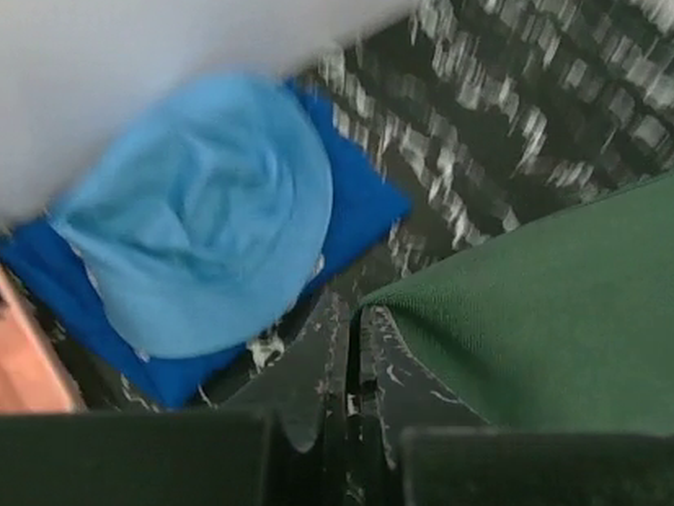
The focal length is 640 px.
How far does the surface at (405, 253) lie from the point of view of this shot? 23.9 inches
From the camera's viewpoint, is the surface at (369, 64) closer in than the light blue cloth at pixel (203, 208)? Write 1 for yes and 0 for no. 0
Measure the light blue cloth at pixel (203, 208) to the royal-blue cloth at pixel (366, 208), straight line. 5.9 inches
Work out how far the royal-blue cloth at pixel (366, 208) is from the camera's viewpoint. 23.7 inches
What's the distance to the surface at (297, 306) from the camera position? 22.8 inches
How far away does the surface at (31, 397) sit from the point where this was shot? 20.8 inches
